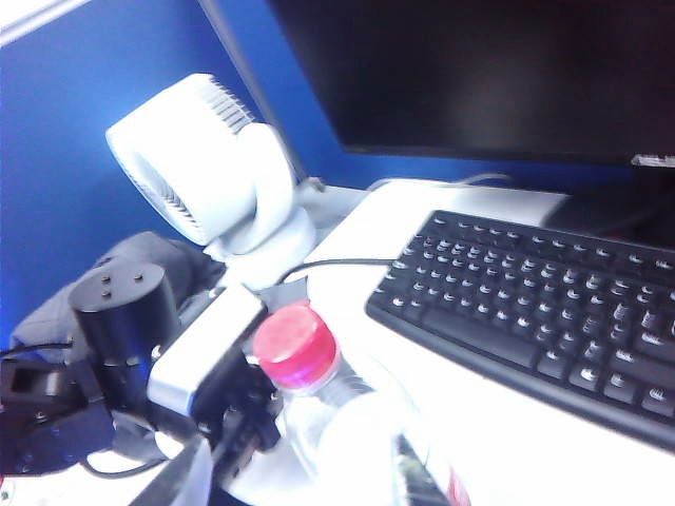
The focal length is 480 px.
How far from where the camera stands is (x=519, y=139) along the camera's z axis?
0.364m

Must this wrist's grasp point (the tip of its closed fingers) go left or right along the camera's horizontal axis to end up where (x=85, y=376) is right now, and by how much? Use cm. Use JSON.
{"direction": "left", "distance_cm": 15.7}

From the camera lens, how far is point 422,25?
34.6 cm

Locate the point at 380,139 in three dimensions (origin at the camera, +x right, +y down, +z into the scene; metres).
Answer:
(0.036, -0.110, 0.470)

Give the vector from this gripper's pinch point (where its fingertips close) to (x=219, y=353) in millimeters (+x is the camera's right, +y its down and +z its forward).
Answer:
(-62, 22, 181)

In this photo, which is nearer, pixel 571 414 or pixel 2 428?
pixel 2 428

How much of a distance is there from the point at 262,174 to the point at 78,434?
377 mm

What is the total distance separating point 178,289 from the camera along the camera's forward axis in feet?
2.025

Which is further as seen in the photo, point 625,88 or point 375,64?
point 375,64

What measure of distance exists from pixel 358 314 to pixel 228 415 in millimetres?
250

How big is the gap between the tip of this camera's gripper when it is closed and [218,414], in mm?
204

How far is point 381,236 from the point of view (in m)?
0.610

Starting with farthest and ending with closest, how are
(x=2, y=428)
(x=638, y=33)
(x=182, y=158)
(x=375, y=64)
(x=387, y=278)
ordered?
(x=182, y=158) > (x=387, y=278) > (x=375, y=64) > (x=2, y=428) > (x=638, y=33)

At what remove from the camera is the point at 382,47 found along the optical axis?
1.262ft

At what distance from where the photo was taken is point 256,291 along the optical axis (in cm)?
60.1

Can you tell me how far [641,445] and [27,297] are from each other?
2.389 feet

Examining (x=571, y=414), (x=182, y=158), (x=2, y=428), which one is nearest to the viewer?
(x=2, y=428)

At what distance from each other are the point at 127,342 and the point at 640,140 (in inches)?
13.51

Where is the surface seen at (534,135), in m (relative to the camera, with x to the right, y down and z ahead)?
(0.140, -0.085, 0.353)

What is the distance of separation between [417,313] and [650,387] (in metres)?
0.195

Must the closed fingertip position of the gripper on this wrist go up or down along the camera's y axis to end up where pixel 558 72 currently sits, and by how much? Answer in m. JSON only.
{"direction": "up", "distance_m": 0.151}

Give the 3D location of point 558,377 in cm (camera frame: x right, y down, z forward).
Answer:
(15.9, 9.4, 35.6)

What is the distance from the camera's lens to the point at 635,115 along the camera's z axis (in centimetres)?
29.6

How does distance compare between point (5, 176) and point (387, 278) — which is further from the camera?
point (5, 176)

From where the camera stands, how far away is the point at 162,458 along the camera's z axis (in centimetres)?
53.5

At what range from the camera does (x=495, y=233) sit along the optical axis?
0.474 metres

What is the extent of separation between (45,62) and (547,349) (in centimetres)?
68.2
